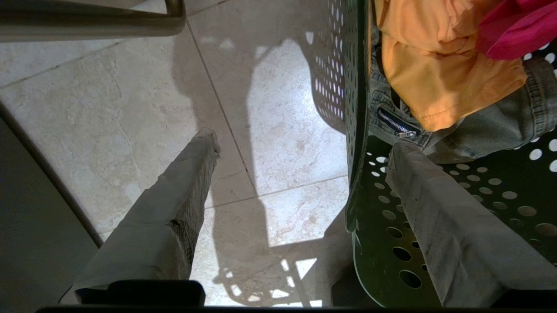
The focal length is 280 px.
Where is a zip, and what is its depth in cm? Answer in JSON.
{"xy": [405, 131], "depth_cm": 40.3}
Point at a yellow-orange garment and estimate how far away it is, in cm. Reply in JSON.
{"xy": [447, 81], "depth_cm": 32.3}
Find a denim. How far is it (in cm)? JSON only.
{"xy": [509, 123], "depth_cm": 32.9}
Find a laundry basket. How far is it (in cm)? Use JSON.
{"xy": [509, 179], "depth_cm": 33.4}
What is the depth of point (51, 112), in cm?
50.6
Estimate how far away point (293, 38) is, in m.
0.450
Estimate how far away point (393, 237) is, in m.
0.300
